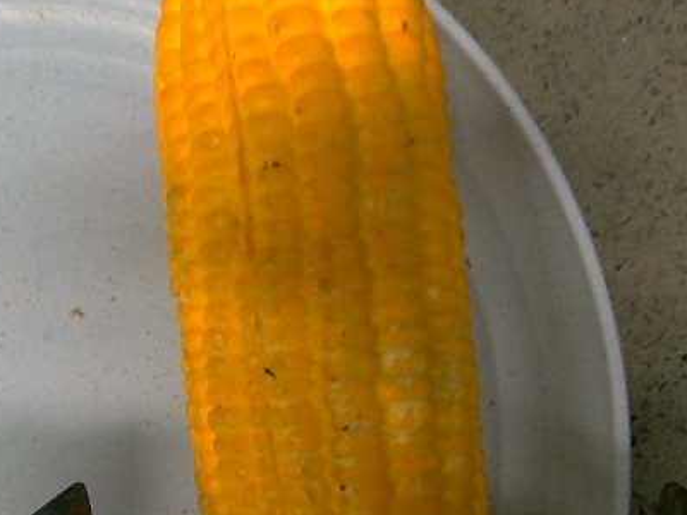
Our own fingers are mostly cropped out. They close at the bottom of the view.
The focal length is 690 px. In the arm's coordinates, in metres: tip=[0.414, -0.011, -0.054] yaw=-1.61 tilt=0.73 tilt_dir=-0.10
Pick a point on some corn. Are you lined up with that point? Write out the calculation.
Corn: pixel (322, 278)
Spot straight below the gripper: (358, 501)
Gap right in the image ≈ -0.007 m
Gap up in the image ≈ 0.029 m
Image right, in the arm's axes = (cos(yaw), sin(yaw)) = (cos(-1.61), sin(-1.61)) = (-0.039, -0.999)
Image up, in the arm's axes = (-sin(yaw), cos(yaw)) = (0.999, -0.039)
Move = gap right * image right + gap up * image up = -0.007 * (-0.039, -0.999) + 0.029 * (0.999, -0.039) = (0.029, 0.006) m
Target = tip + move = (0.414, -0.011) + (0.029, 0.006) = (0.443, -0.005) m
Length of the move = sqrt(0.029^2 + 0.006^2) = 0.030 m
Lined up (within 0.02 m)? 0.030 >= 0.02, so no
